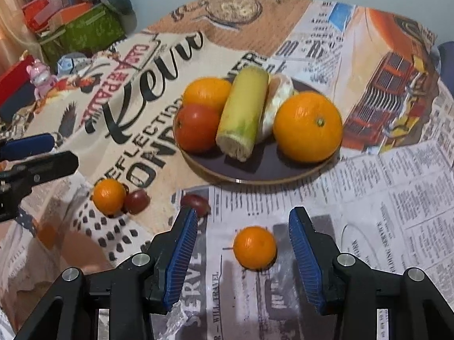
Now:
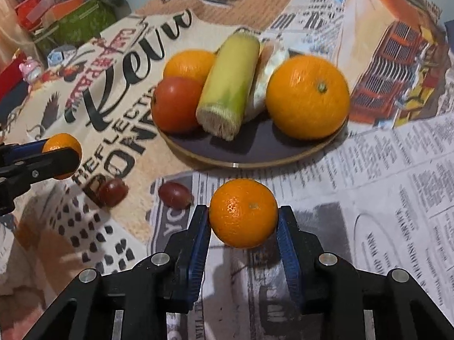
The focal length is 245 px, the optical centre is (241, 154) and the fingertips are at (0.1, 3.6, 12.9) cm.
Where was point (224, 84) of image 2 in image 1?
[240, 115]
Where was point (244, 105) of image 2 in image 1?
[255, 132]
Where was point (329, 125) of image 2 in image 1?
[324, 152]
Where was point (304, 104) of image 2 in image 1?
[305, 135]
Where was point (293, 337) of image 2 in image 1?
[292, 321]
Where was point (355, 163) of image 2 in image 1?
[345, 182]
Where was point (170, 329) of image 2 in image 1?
[191, 315]
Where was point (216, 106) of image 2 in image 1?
[234, 134]
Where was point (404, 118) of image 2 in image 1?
[389, 144]
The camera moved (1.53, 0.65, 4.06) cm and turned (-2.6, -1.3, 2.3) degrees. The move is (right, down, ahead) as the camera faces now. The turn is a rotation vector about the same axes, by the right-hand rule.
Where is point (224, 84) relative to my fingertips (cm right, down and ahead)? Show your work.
Same point in image 1: (240, 115)
Lens distortion: small
Corrected for the turn = (240, 115) rotated by (2.6, 1.3, -2.3) degrees = (244, 103)
Shift in x = 244 - 224 = 20 px
Pixels from centre = 244 - 241 = 3 px
Depth = (focal length · move right - pixels from centre · move ahead) / shift = (245 · 1.53 - 3 · 4.06) / 20 = (374.85 - 12.18) / 20 = 362.67 / 20 = 18.1 cm
Right of the camera ≈ -1.3 cm
Down from the camera ≈ -5.4 cm
Offset = (right, down, depth) - fingertips = (-1.3, -5.4, 18.1) - (0.1, 3.6, 12.9) = (-1.4, -9.0, 5.2) cm
Between the fingers? no
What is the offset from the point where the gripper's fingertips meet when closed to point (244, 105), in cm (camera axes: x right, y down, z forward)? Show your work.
Same point in image 1: (255, 132)
Lens distortion: small
Corrected for the turn = (255, 132) rotated by (2.6, 1.3, -2.3) degrees = (260, 120)
Shift in x = 260 - 244 = 16 px
Pixels from centre = 260 - 241 = 19 px
Depth = (focal length · move right - pixels from centre · move ahead) / shift = (245 · 1.53 - 19 · 4.06) / 16 = (374.85 - 77.14) / 16 = 297.71 / 16 = 18.6 cm
Right of the camera = (x - centre x) · depth / focal length = (244 - 241) · 18.6 / 245 = 0.2 cm
Down from the camera = (y - centre y) · depth / focal length = (105 - 154) · 18.6 / 245 = -3.7 cm
Offset = (right, down, depth) - fingertips = (0.2, -3.7, 18.6) - (0.1, 3.6, 12.9) = (0.1, -7.3, 5.7) cm
Between the fingers? no
